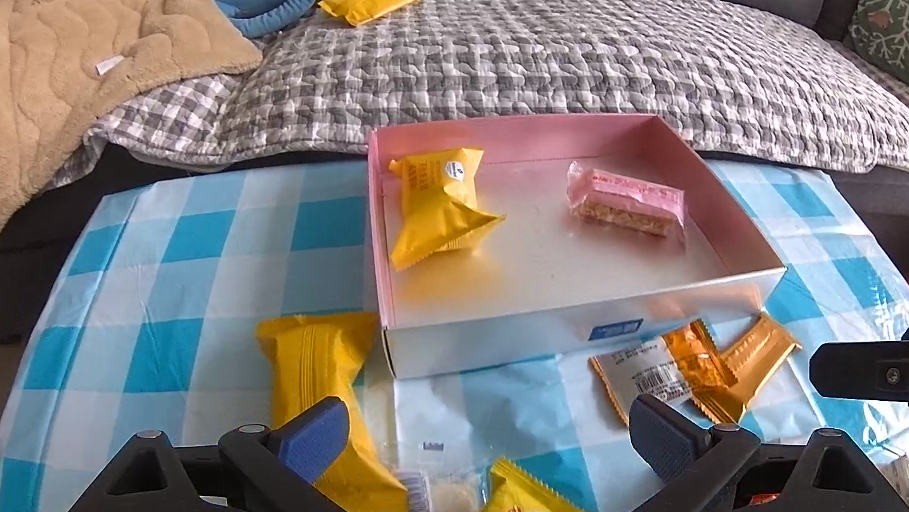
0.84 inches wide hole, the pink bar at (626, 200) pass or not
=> nope
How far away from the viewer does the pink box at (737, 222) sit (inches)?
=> ~12.1 inches
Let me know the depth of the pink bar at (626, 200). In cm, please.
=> ~32.3 centimeters
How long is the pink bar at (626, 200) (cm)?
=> ~8.9 centimeters
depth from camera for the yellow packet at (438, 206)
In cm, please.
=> ~28.6 centimeters
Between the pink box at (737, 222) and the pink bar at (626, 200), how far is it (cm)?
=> ~8.5 centimeters
